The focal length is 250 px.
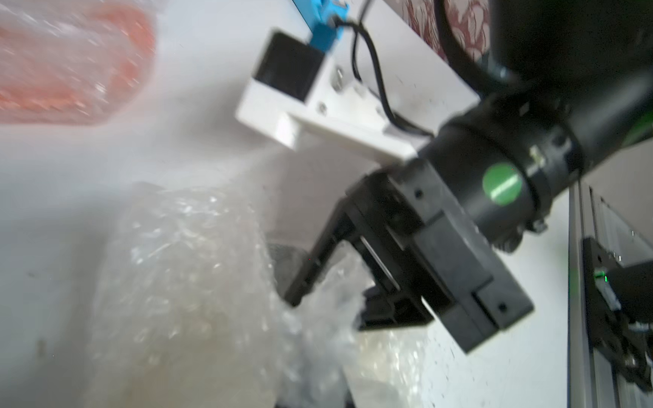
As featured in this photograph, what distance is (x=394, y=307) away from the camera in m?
0.117

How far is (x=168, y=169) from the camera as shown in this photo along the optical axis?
0.514ft

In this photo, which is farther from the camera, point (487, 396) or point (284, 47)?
point (487, 396)

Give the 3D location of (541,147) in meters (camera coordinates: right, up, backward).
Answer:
(0.083, 0.021, -0.104)

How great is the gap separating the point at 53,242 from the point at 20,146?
5.8cm

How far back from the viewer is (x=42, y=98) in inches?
4.44

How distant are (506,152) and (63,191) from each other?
21.2 centimetres

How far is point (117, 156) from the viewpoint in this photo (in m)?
0.146

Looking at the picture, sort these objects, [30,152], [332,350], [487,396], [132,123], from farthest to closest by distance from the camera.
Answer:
[487,396] → [132,123] → [30,152] → [332,350]

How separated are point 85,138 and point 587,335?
1.609ft

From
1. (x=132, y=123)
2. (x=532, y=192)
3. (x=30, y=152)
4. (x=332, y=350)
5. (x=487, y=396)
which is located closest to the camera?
(x=332, y=350)

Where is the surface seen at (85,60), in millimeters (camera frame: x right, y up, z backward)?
(-131, 73, -129)

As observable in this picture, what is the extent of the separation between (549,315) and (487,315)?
0.903ft

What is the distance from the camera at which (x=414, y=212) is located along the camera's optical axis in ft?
0.307

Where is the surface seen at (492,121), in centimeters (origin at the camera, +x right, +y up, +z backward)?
(7.2, 3.4, -11.5)

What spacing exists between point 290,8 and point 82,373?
412 millimetres

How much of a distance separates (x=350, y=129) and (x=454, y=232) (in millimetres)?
60

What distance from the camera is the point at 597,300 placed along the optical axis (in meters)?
0.328

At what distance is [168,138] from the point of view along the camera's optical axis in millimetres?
167

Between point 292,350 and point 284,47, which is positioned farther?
point 284,47

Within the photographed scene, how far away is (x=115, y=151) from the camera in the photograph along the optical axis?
0.146 m

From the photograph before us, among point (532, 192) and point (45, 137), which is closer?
point (532, 192)

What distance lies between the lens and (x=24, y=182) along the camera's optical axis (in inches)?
4.70
